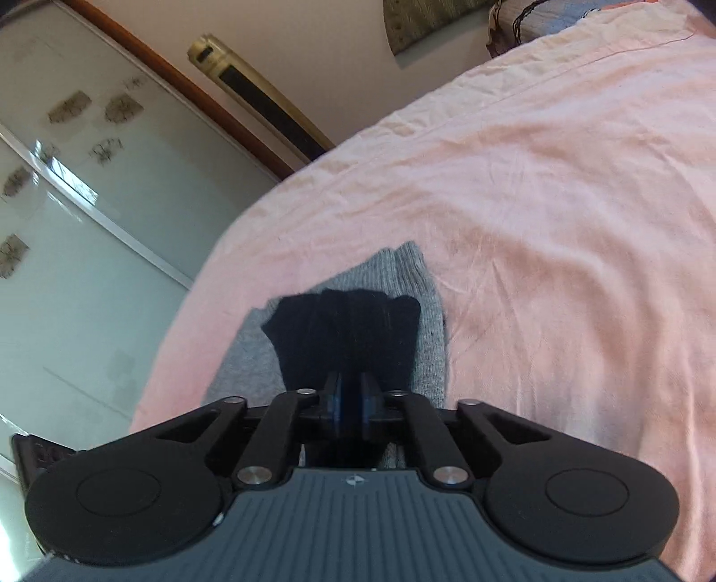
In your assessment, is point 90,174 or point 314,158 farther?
point 314,158

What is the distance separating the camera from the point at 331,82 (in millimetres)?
1046

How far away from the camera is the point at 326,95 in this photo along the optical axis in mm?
1094

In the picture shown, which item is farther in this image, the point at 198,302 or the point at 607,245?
the point at 198,302

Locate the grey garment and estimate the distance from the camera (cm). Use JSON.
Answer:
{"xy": [425, 323], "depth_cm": 16.9}

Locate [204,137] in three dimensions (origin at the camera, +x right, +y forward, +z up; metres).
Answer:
(-0.615, 1.163, 0.678)

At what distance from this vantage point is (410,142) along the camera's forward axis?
338 mm

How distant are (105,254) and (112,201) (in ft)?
0.64

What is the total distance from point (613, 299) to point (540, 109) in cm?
19.4

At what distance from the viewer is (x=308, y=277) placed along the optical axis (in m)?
0.32

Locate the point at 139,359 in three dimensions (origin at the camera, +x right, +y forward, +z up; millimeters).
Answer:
(-580, 765, -157)

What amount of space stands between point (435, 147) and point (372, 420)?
0.927 ft

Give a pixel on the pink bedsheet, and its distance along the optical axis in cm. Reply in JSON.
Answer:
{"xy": [560, 224], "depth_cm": 15.3}

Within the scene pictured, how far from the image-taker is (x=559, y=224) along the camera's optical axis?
154 millimetres

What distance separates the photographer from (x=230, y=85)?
2.947 feet

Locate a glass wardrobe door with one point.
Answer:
(67, 224)

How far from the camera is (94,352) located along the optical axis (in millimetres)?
668

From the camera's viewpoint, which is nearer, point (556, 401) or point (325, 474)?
point (325, 474)

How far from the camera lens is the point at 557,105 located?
200 millimetres

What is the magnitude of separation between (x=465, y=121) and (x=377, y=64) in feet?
3.12
